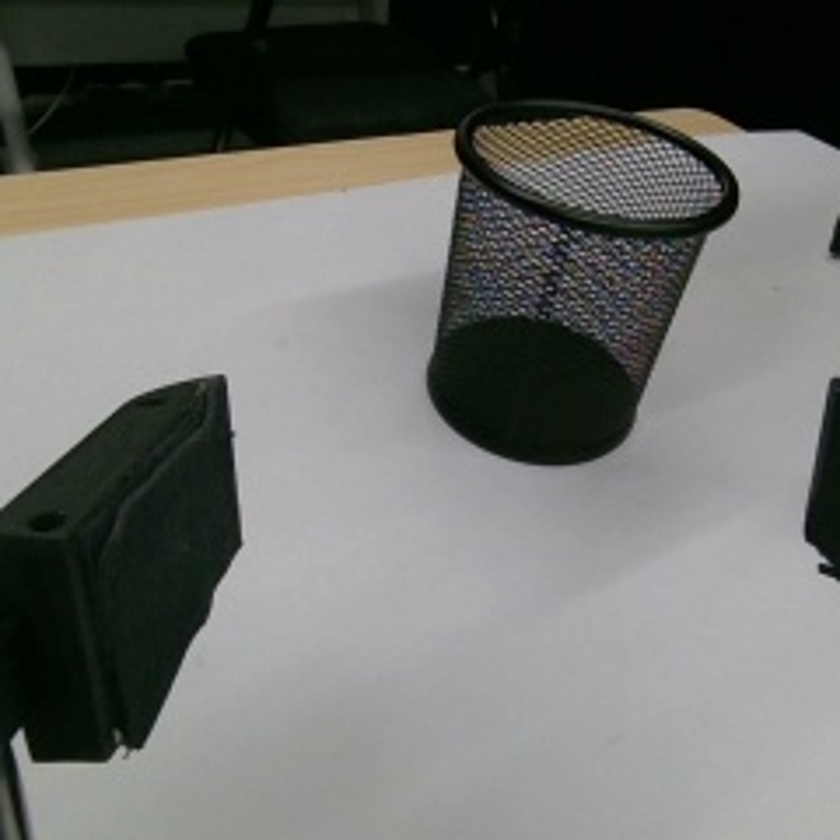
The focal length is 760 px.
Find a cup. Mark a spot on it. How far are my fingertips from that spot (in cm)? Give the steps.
Where the fingertips would meet: at (544, 433), depth ≈ 11.2 cm
Cup: at (586, 253), depth ≈ 21.6 cm
Forward = object depth - fingertip depth = 21.6 - 11.2 = 10.4 cm
Right of the fingertips ≈ 2.1 cm
Down from the fingertips ≈ -4.9 cm
Total distance = √(forward² + right² + down²) = √(10.4² + 2.1² + (-4.9)²) = 11.7 cm
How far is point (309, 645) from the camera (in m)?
0.207
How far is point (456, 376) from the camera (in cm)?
26.9
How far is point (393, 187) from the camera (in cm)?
41.4
